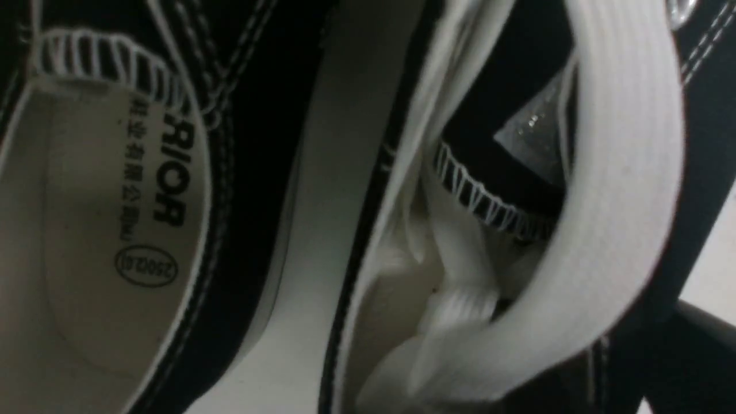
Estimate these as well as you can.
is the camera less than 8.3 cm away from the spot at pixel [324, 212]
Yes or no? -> No
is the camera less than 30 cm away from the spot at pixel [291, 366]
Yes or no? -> Yes
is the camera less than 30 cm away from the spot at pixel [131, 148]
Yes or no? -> Yes
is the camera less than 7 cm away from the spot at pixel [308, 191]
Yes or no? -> No
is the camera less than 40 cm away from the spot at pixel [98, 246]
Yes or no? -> Yes
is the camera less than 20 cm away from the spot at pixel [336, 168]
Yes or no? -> Yes
